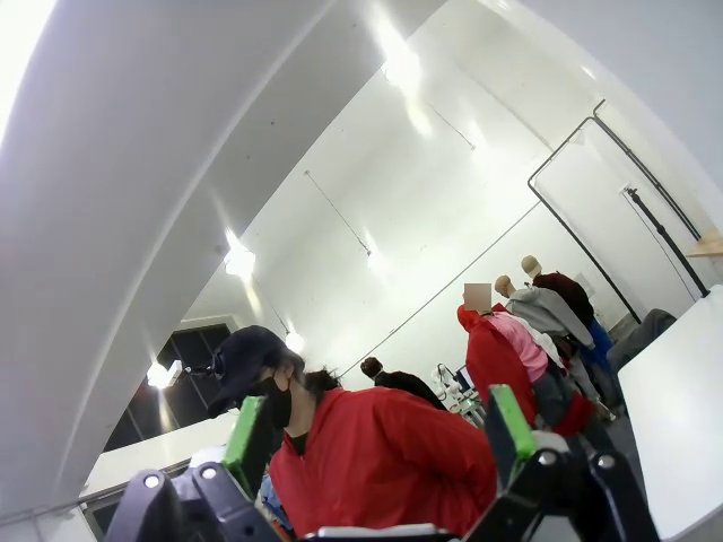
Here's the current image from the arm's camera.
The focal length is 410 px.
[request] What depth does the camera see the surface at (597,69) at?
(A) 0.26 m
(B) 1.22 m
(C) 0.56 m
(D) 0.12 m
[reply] B
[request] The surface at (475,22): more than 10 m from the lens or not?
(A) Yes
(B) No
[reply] B
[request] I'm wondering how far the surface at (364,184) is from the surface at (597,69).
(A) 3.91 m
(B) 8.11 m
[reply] A
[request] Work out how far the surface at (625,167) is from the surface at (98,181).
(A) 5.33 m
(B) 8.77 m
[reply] A
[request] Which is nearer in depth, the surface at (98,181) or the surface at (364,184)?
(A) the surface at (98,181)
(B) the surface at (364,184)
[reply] A
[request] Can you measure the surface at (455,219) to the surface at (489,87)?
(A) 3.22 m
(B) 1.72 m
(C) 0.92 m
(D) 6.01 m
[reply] B
